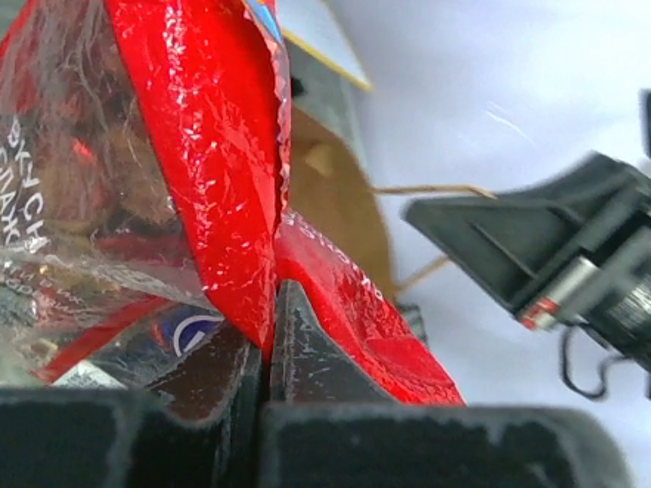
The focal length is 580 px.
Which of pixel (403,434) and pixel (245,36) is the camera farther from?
pixel (245,36)

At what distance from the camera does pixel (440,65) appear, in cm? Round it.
77 centimeters

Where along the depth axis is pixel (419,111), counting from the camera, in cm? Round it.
81 centimeters

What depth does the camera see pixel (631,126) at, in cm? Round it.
64 centimeters

